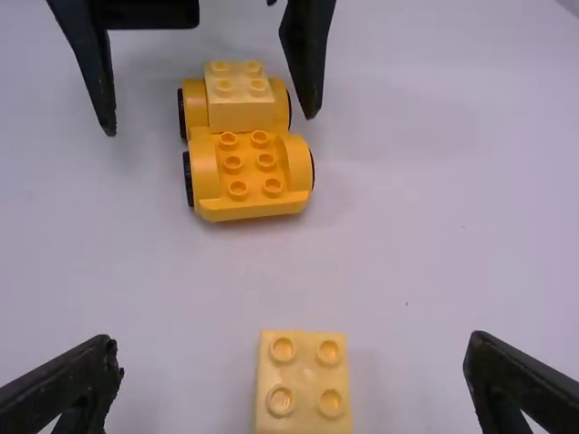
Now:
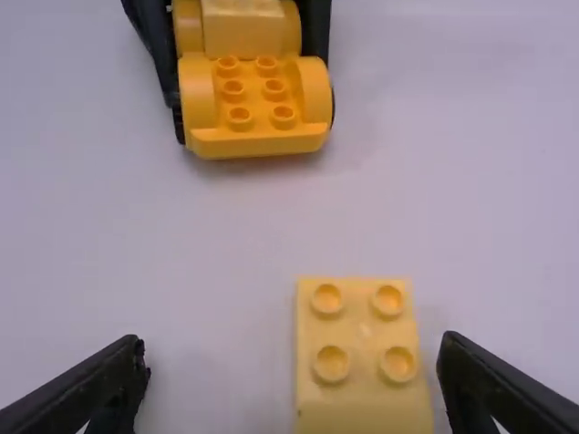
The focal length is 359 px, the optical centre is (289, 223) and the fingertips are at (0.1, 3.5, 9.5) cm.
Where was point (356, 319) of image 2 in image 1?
[303, 366]
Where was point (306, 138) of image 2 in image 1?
[291, 204]
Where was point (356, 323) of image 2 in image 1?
[303, 369]
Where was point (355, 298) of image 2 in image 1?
[303, 350]
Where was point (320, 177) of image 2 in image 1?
[302, 233]
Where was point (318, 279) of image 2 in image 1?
[277, 333]
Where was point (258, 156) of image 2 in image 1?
[250, 217]
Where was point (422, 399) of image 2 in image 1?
[348, 429]
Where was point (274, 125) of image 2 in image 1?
[265, 194]
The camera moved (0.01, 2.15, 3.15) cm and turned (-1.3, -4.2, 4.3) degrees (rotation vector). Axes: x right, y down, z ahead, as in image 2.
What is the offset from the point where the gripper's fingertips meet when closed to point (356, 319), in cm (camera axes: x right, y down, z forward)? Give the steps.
In image 1: (303, 366)
Lens distortion: small
Corrected for the turn = (303, 366) rotated by (1.3, 4.2, -4.3) degrees = (340, 355)
Shift in y = 355 - 319 = 36 px
Pixels from centre = 355 - 223 = 132 px
Depth = (focal length × move down - pixels from centre × move ahead) / shift = (359 × 2.15 - 132 × 3.15) / 36 = (771.85 - 415.8) / 36 = 356.05 / 36 = 9.9 cm
Right of the camera = (x - centre x) × depth / focal length = (356 - 289) × 9.9 / 359 = 1.8 cm
Down from the camera = (y - centre y) × depth / focal length = (319 - 223) × 9.9 / 359 = 2.6 cm
Offset = (right, down, depth) - fingertips = (1.8, 2.6, 9.9) - (0.1, 3.5, 9.5) = (1.7, -0.9, 0.4) cm
Between the fingers? maybe
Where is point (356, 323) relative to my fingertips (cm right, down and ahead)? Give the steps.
In image 1: (303, 369)
Lens distortion: small
Corrected for the turn = (303, 369) rotated by (1.3, 4.2, -4.3) degrees = (340, 358)
Shift in y = 358 - 323 = 35 px
Pixels from centre = 358 - 223 = 135 px
Depth = (focal length × move down - pixels from centre × move ahead) / shift = (359 × 2.15 - 135 × 3.15) / 35 = (771.85 - 425.25) / 35 = 346.6 / 35 = 9.9 cm
Right of the camera = (x - centre x) × depth / focal length = (356 - 289) × 9.9 / 359 = 1.8 cm
Down from the camera = (y - centre y) × depth / focal length = (323 - 223) × 9.9 / 359 = 2.8 cm
Offset = (right, down, depth) - fingertips = (1.8, 2.8, 9.9) - (0.1, 3.5, 9.5) = (1.7, -0.7, 0.4) cm
Between the fingers? maybe
